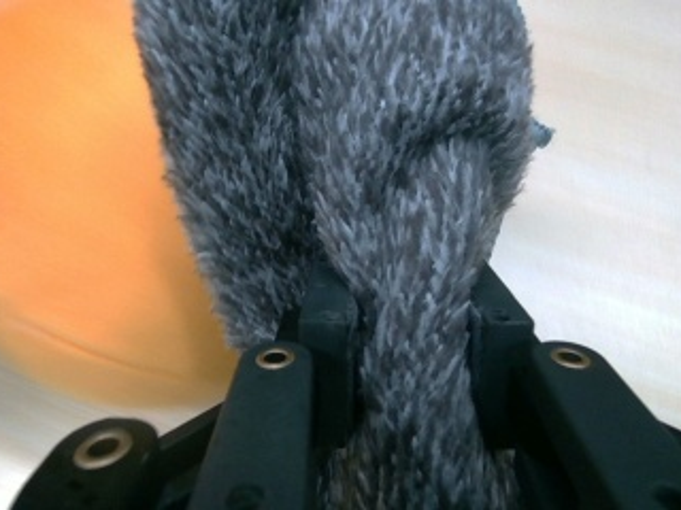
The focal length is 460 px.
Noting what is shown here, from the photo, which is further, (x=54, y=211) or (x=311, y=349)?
(x=54, y=211)

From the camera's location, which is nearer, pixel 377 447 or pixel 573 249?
pixel 377 447

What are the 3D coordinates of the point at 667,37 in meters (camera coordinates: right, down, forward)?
(0.197, -0.132, 0.271)

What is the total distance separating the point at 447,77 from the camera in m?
0.075

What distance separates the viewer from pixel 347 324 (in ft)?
0.243

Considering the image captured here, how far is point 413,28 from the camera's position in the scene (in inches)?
2.97

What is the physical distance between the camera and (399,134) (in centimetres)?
7.7

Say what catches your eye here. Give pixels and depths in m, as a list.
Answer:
- orange plush [41,213]: 0.220 m

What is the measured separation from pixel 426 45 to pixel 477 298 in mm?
43

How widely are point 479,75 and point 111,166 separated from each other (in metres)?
0.206

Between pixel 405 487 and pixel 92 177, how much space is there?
0.217m

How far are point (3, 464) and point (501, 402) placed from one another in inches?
7.28

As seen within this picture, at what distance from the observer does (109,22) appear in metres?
0.279

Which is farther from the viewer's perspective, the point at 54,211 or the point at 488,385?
the point at 54,211

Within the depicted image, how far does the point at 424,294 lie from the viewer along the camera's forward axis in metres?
0.076

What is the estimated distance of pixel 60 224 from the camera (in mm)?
217

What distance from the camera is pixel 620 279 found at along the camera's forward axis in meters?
0.200

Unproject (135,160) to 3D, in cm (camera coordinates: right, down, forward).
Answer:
(-10.2, -4.7, 23.2)
